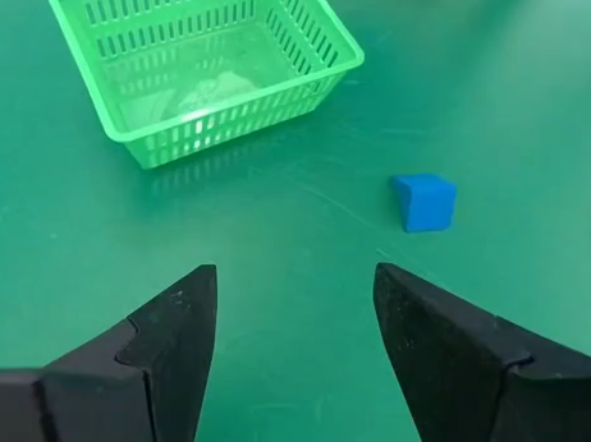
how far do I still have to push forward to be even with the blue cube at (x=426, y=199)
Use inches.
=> It's 5.7 inches.
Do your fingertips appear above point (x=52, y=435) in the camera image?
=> Yes.
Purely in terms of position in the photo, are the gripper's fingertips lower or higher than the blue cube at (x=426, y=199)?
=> The gripper's fingertips are lower in the photo.
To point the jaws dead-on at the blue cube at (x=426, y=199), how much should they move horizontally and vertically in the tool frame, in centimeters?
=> The in-plane displacement from the gripper axis to the blue cube at (x=426, y=199) amounts to 9.3 centimeters right and 2.1 centimeters down.
